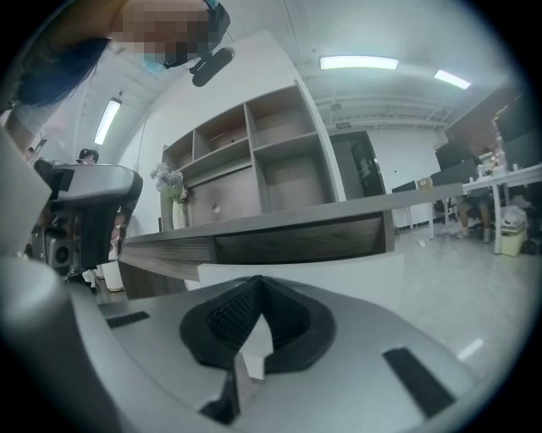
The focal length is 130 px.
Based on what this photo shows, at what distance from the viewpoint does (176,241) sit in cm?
18.0

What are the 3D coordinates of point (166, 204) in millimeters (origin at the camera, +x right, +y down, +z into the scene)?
(-622, -71, 660)

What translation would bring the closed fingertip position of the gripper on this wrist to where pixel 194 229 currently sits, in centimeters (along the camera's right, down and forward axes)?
(-6.8, -3.9, 1.2)

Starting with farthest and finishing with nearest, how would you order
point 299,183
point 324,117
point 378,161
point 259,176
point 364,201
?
point 378,161, point 324,117, point 299,183, point 259,176, point 364,201

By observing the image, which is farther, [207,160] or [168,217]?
[168,217]

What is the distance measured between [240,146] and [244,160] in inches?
3.68

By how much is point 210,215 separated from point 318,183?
58.2 cm

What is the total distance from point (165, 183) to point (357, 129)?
424.6cm

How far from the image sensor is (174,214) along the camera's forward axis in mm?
672

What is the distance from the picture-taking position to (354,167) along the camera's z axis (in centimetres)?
323.2

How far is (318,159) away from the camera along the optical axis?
502mm

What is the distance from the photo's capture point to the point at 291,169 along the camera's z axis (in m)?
0.55

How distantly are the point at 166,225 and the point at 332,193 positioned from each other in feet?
2.85

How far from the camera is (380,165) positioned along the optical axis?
99.16 inches

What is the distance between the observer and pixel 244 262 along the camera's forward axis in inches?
6.29

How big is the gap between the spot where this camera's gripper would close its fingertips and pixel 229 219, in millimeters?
580

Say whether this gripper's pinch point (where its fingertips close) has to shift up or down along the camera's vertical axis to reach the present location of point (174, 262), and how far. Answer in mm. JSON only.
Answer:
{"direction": "down", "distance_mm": 30}

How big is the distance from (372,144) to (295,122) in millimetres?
3604

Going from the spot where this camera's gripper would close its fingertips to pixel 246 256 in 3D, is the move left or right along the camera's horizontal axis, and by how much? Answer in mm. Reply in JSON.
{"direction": "left", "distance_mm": 22}

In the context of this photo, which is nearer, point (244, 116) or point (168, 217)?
point (244, 116)

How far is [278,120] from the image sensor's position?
56.7cm

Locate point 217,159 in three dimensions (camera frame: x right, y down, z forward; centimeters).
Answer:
(-24.9, -27.6, 57.0)

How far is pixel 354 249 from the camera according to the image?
123mm

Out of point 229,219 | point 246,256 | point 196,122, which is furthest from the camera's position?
point 196,122

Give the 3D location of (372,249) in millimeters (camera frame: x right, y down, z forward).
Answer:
(117, 38, 118)

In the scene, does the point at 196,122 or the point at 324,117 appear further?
the point at 324,117

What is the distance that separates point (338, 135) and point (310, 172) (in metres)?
3.58
